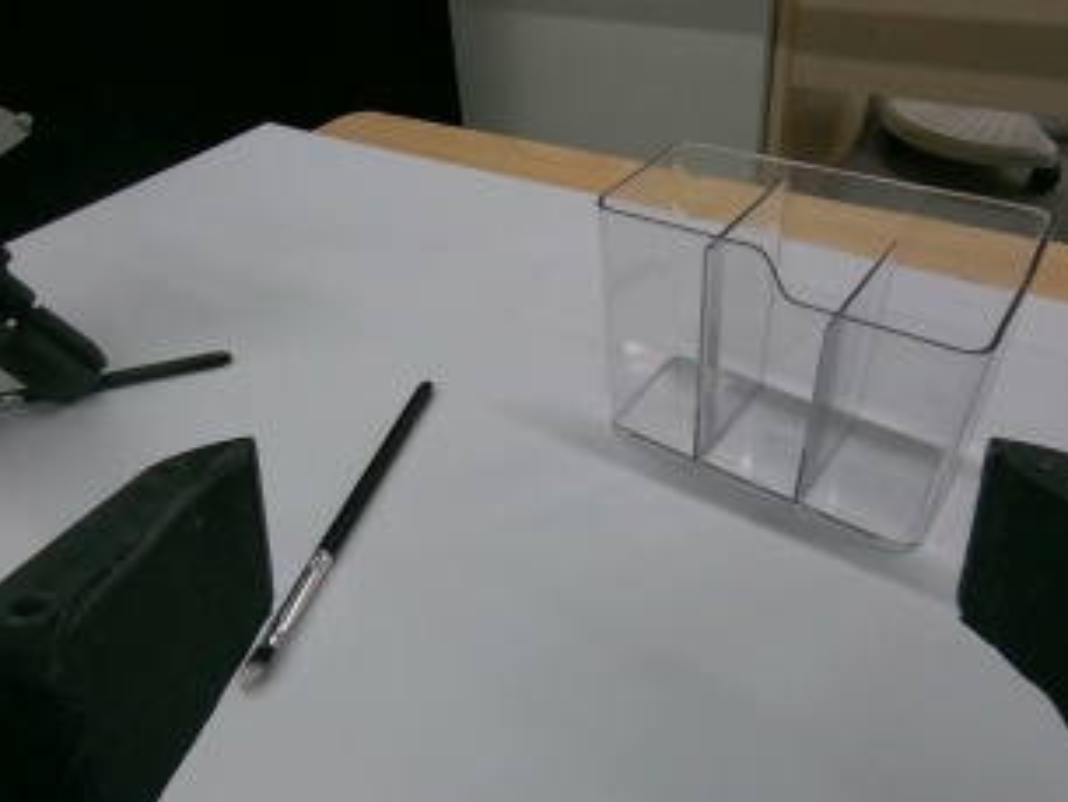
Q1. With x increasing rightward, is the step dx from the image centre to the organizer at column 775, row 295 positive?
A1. yes

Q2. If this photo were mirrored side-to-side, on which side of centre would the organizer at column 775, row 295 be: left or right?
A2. left

